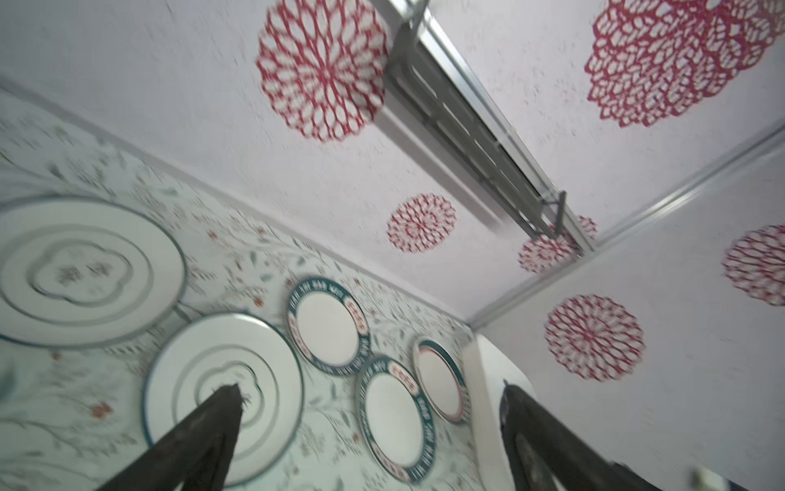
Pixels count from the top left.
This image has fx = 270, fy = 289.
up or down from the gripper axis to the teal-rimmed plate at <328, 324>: down
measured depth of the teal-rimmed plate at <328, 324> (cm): 48.2
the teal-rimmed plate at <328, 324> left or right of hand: left
